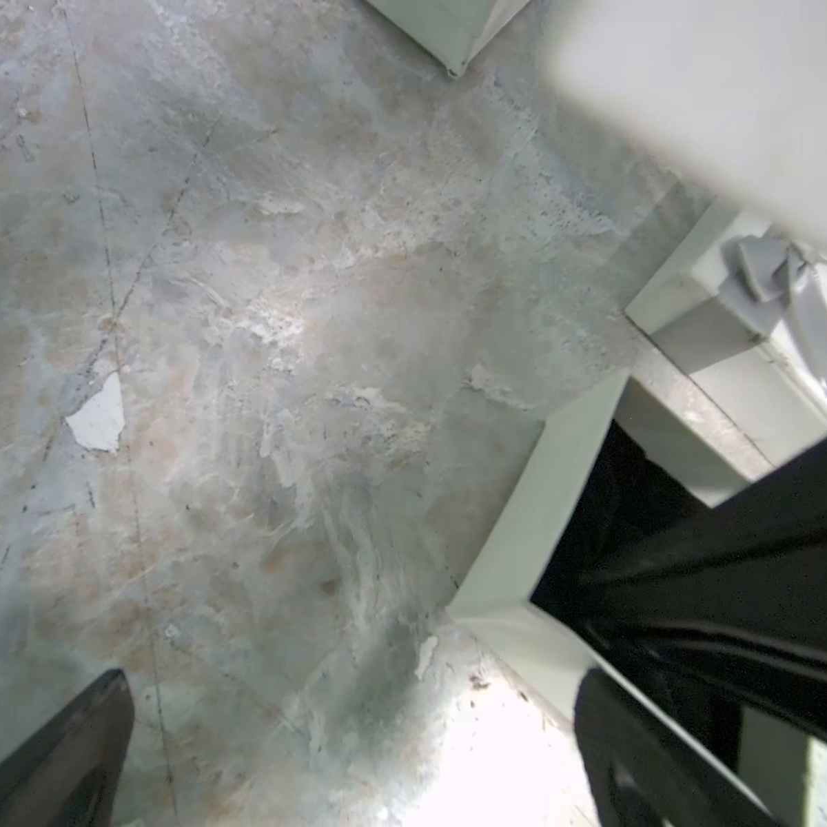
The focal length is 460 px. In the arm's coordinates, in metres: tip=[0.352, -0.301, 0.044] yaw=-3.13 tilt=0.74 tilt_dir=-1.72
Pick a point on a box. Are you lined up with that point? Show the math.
Box: at (736, 346)
Spot straight below the gripper: (336, 651)
Error right in the picture ≈ 0.127 m
Error up in the picture ≈ 0.084 m
Picture right, in the arm's axes = (cos(yaw), sin(yaw)) = (cos(-3.13), sin(-3.13)) = (-1.000, -0.012)
Picture up, in the arm's axes = (-sin(yaw), cos(yaw)) = (0.012, -1.000)
Move = error right · picture right + error up · picture up = 0.127 · (-1.000, -0.012) + 0.084 · (0.012, -1.000) = (-0.126, -0.086) m
Target = tip + move = (0.352, -0.301) + (-0.126, -0.086) = (0.226, -0.387) m
Distance to move = √((-0.126)² + (-0.086)²) = 0.153 m
Lined up (within 0.02 m)? 0.153 ≥ 0.02, so no
